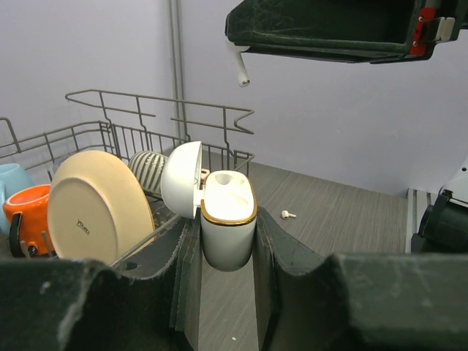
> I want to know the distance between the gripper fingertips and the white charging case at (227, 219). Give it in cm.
4.3 centimetres.
